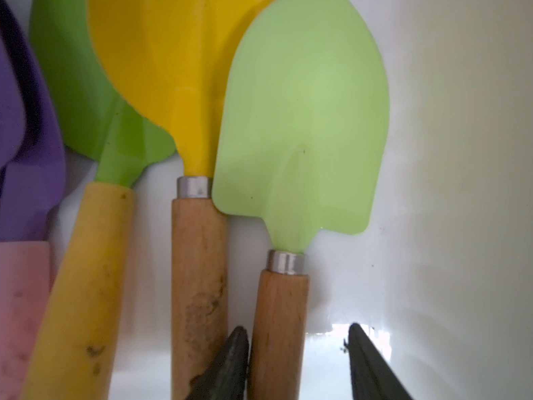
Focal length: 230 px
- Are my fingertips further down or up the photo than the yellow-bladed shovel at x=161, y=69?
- Down
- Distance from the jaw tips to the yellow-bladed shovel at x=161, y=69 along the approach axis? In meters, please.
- 0.033 meters
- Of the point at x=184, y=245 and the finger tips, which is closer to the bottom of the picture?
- The finger tips
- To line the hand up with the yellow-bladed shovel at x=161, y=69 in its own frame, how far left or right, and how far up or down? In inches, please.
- Left 2.0 inches / up 3.6 inches
